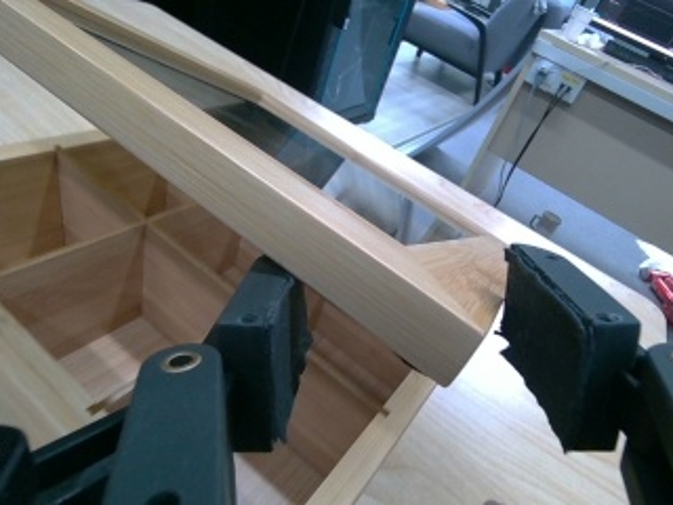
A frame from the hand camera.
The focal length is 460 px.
At what distance from the camera does the spot @ <272, 224> appear?
0.3 feet
For this image, determine the depth of the grey chair @ <472, 34>.
10.0 feet
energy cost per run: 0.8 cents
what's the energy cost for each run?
0.8 cents
The spot at <528, 146> farther than the spot at <11, 184> by?
4.3 feet
Estimate the camera's range to the spot at <480, 447>.
0.9 feet
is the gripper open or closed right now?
the gripper is open.
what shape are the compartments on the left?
they look rectangular.
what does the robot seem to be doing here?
handling a wooden box's lid or frame
